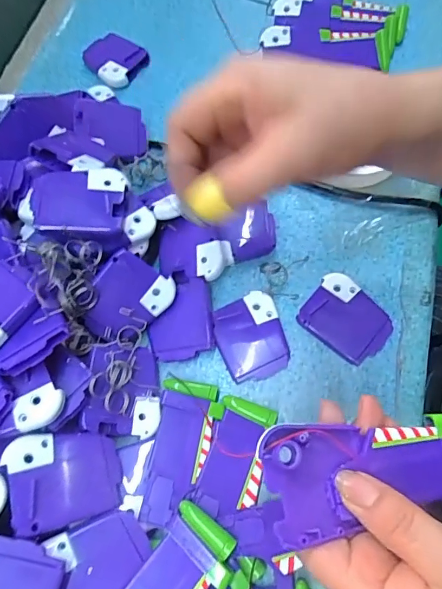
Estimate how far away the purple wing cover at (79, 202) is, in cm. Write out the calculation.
Endpoints: (30, 202), (124, 202)
Real span ≈ 6.4 cm
Apparent span = 124 - 30 = 94 px
Focal length ≈ 420 px
Distance = focal length × real span / apparent span = 420 × 6.4 / 94 = 28.6 cm
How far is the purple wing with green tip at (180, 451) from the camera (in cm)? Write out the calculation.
Endpoints: (192, 393), (164, 526)
Real span ≈ 8.8 cm
Apparent span = √((192 - 164)² + (526 - 393)²) = 136 px
Distance = focal length × real span / apparent span = 420 × 8.8 / 136 = 27.2 cm
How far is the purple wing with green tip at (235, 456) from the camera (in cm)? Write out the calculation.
Endpoints: (251, 402), (215, 518)
Real span ≈ 7.9 cm
Apparent span = √((251 - 215)² + (518 - 402)²) = 121 px
Distance = focal length × real span / apparent span = 420 × 7.9 / 121 = 27.4 cm
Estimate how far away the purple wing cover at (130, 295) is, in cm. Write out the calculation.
Endpoints: (149, 265), (103, 338)
Real span ≈ 6.1 cm
Apparent span = √((149 - 103)² + (338 - 265)²) = 86 px
Distance = focal length × real span / apparent span = 420 × 6.1 / 86 = 29.8 cm
